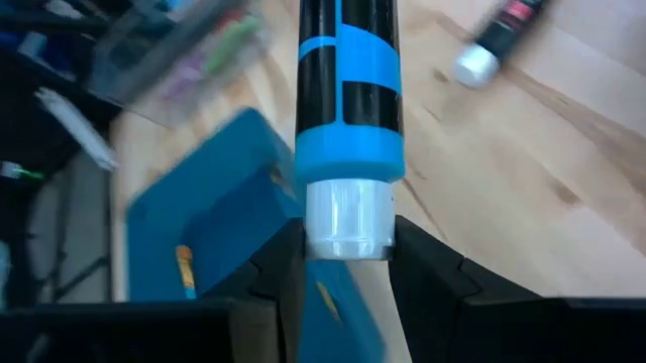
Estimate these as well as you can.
If this image had been mistakenly mirrored left-to-right, on which side of the dark bottle at pixel x=478, y=62 would the white cap at pixel x=350, y=203 appear, left or right? right
In the camera image, is it false that the blue bottle at pixel x=350, y=165 isn't on the dark bottle at pixel x=478, y=62's left? yes
Compared with the dark bottle at pixel x=478, y=62, does the white cap at pixel x=350, y=203 have more room between it and the photo's bottom edge? no
